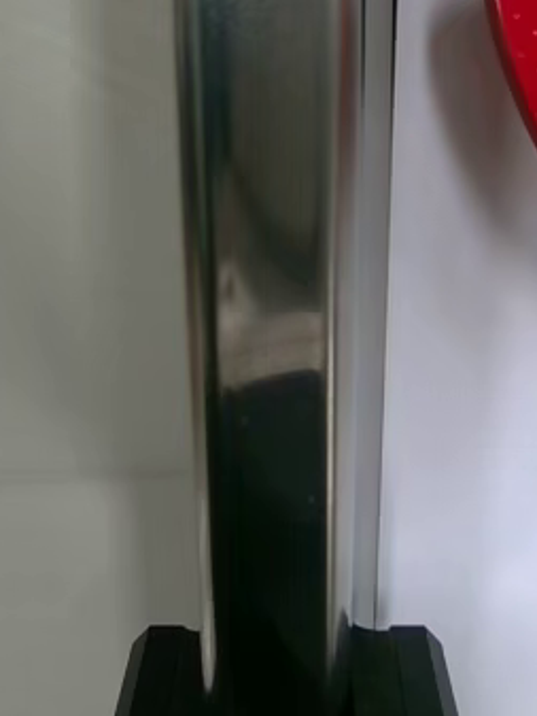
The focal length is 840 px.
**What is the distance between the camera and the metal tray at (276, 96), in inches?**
2.6 in from the camera.

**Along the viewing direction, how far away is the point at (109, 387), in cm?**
The point at (109, 387) sits about 11.7 cm away.

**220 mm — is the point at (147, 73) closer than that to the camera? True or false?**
True.

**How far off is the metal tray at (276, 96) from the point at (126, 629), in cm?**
9.6 cm

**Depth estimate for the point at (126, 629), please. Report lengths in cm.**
I'd say 13.5 cm.

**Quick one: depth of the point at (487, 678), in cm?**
The point at (487, 678) sits about 14.0 cm away.

